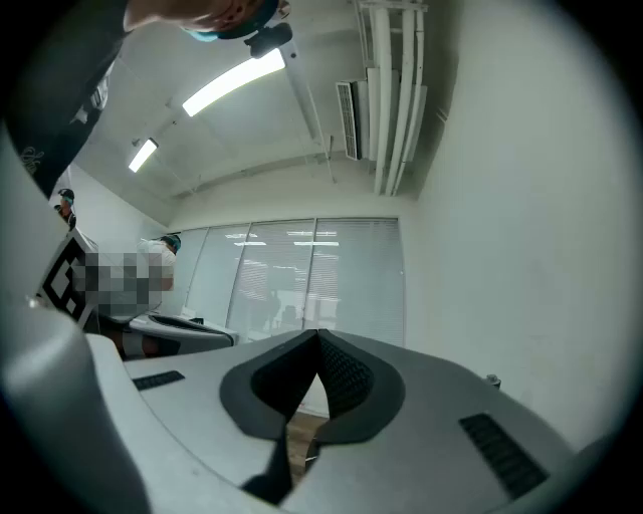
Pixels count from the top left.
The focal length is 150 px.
Is the gap between the camera and the point at 231,282 smaller than 4.8 ft?
no
the point at 195,245 or the point at 334,234 nearer to camera
point at 334,234
How far away does the point at 232,292 sit from the point where this was shot (feet)? Just the number.
6.5
Estimate how far the point at 231,282 lies from the point at 195,245 in the physical scene. Give it in feet. Just the number.
4.7
How far is the point at 282,153 from where the picture was taken (feet)? Just the number.
7.1
is the point at 353,253 closer than 10 ft to the camera
yes
